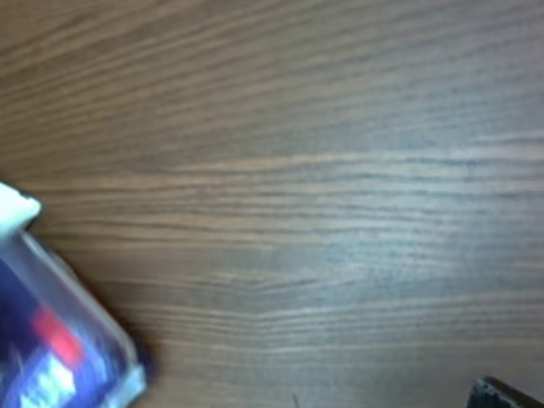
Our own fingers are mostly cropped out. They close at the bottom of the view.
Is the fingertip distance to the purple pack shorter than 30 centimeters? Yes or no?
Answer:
yes
